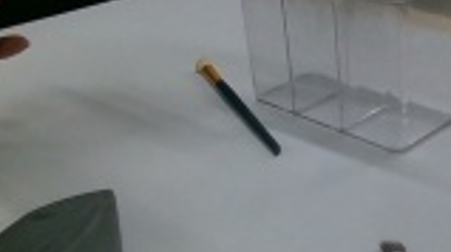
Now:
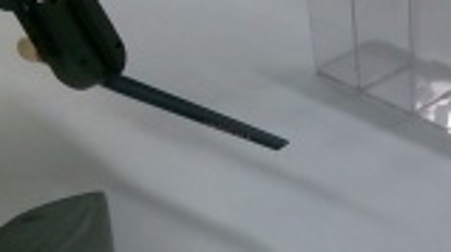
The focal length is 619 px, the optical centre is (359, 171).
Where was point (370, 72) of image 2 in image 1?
[304, 95]
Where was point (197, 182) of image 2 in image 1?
[142, 193]
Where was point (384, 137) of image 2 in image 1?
[317, 151]
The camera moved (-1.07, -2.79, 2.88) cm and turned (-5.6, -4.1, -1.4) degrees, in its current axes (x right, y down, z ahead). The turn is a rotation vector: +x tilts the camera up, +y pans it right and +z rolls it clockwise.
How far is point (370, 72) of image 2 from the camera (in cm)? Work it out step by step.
Same point in image 1: (304, 95)
Lens distortion: small
Without the rotation = (304, 95) rotated by (5.6, 4.1, 1.4) degrees = (351, 32)
Parallax in y = 32 - 72 = -40 px
Pixels from centre = 32 - 171 = -139 px
Depth = (focal length * move down - pixels from centre * move ahead) / parallax = (619 * (-2.79) - (-139) * 2.88) / (-40) = (-1727.01 - (-400.32)) / (-40) = -1326.69 / (-40) = 33.2 cm
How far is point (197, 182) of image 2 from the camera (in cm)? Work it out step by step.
Same point in image 1: (142, 193)
Lens distortion: small
Without the rotation = (142, 193) rotated by (5.6, 4.1, 1.4) degrees = (191, 128)
Parallax in y = 128 - 182 = -54 px
Pixels from centre = 128 - 171 = -43 px
Depth = (focal length * move down - pixels from centre * move ahead) / parallax = (619 * (-2.79) - (-43) * 2.88) / (-54) = (-1727.01 - (-123.84)) / (-54) = -1603.17 / (-54) = 29.7 cm
